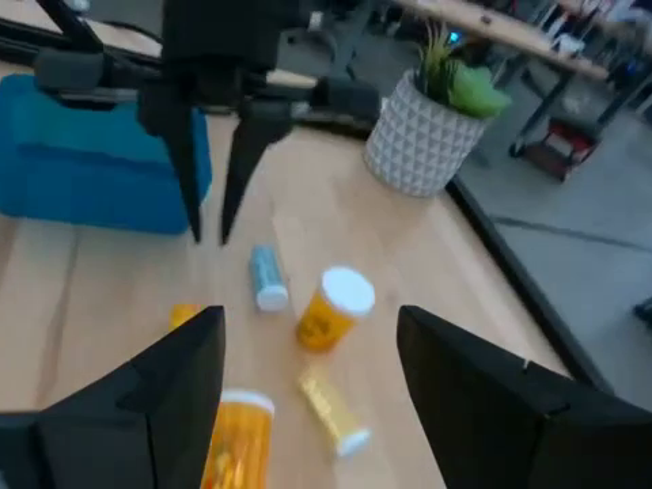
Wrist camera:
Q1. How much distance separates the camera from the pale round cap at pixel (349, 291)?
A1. 338 mm

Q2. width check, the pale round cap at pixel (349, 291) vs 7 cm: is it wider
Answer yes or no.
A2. no

